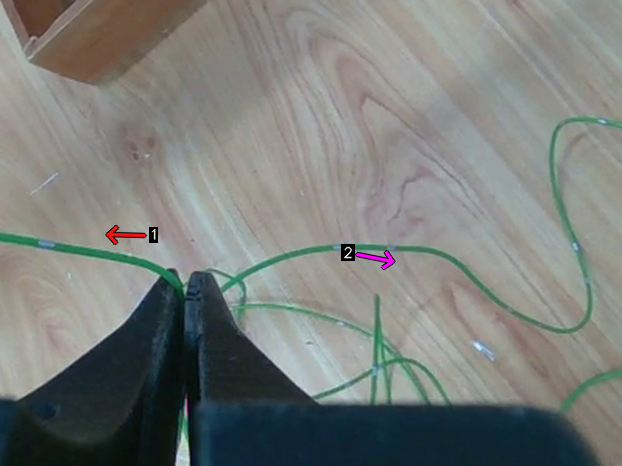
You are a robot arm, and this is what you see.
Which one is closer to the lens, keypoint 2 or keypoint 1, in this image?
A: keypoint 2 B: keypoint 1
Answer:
A
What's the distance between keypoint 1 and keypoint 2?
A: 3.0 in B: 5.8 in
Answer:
B
